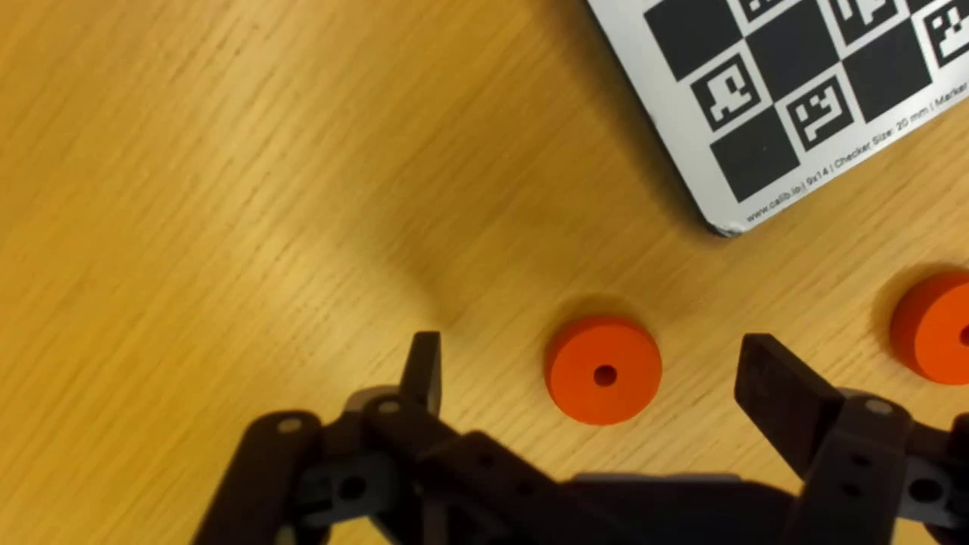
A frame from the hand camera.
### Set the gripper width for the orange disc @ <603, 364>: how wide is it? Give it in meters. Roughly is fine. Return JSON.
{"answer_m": 0.04}

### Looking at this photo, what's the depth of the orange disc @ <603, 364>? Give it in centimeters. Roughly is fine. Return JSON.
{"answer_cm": 18}

